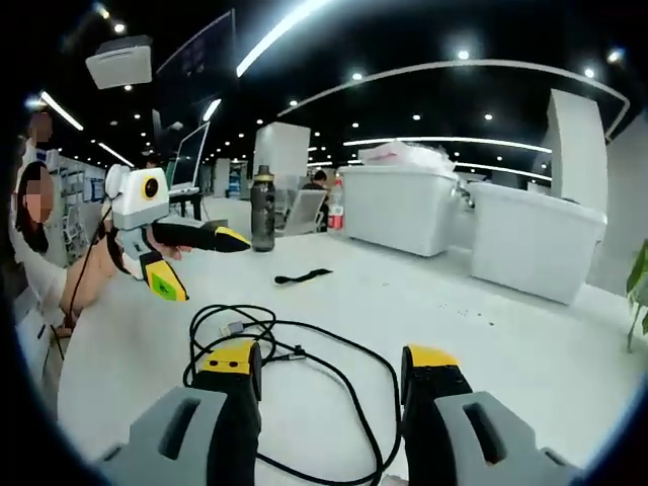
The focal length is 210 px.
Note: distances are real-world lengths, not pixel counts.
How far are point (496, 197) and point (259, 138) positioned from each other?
17.098ft

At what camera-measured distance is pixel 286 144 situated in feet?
14.14

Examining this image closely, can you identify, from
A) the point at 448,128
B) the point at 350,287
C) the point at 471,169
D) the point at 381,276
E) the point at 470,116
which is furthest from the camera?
the point at 471,169

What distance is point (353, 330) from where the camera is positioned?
274mm

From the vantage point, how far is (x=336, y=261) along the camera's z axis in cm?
55.6

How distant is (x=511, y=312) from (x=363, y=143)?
5359 mm

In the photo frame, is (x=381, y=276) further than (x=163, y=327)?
Yes

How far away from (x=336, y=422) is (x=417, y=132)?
527.7 centimetres

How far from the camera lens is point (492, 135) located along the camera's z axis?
10.461 ft

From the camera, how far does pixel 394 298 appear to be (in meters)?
0.37

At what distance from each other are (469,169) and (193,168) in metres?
5.67

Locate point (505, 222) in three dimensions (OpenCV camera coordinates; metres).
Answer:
(0.393, -0.048, 0.379)

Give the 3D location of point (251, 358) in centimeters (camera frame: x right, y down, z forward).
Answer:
(-3.8, 5.3, 8.3)

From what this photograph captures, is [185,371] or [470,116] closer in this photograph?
[185,371]

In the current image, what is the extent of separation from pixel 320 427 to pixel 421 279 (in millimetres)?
398

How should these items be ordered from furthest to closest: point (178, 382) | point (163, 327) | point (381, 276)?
point (381, 276)
point (163, 327)
point (178, 382)

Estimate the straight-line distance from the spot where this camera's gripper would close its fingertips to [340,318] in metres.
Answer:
0.18

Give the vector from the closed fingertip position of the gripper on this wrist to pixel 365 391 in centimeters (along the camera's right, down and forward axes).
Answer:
(1.8, 8.8, 4.3)

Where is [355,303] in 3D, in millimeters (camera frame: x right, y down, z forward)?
(35, 101, 350)

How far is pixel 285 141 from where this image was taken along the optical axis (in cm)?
428.6

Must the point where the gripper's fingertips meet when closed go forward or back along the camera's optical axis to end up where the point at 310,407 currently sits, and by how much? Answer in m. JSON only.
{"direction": "forward", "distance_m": 0.021}

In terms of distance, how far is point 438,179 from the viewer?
1.745ft

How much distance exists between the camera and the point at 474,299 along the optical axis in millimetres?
361

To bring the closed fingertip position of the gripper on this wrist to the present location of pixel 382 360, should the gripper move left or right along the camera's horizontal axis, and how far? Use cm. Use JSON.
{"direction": "right", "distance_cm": 4.1}

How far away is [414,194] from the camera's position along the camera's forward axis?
591mm

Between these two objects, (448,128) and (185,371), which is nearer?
(185,371)

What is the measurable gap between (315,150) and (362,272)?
578.0cm
